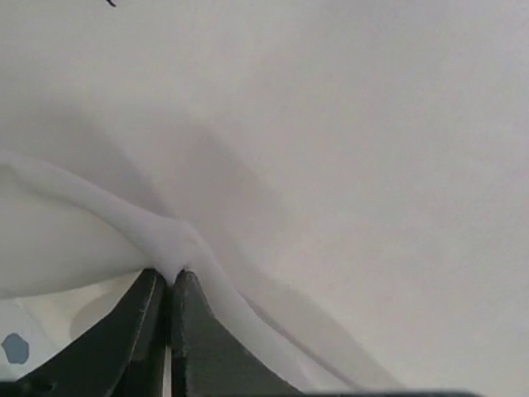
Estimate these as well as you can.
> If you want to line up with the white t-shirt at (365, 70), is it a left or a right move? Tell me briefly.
Right, judging by the image.
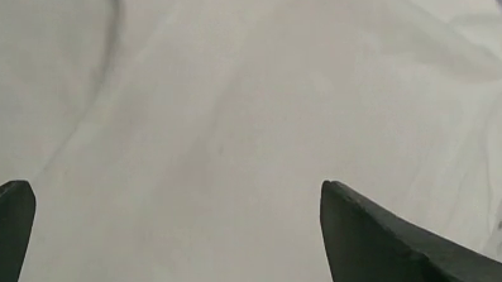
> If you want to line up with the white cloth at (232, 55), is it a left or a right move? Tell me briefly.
Right, judging by the image.
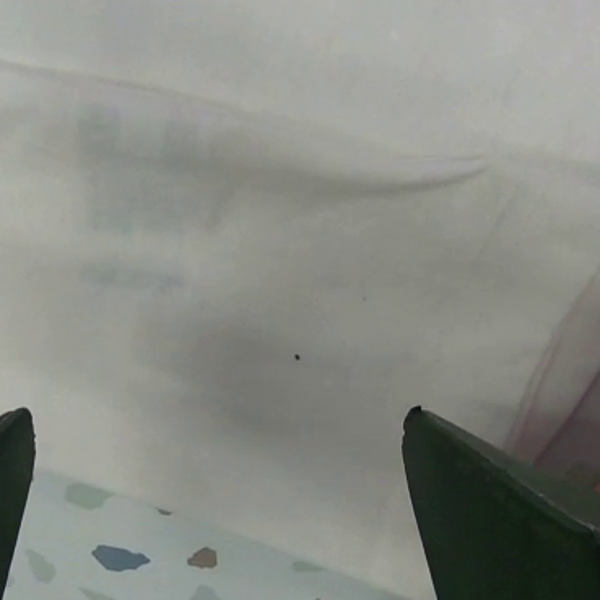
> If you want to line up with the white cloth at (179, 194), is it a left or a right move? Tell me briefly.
Left, judging by the image.
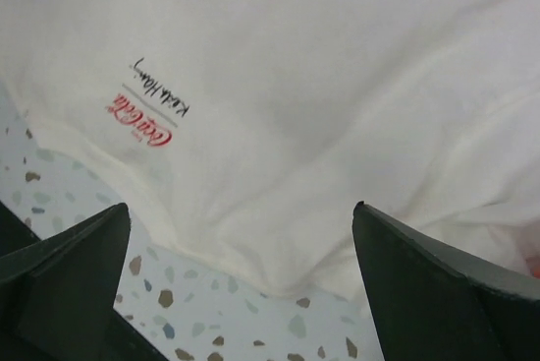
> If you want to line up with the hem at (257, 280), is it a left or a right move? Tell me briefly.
Right, judging by the image.
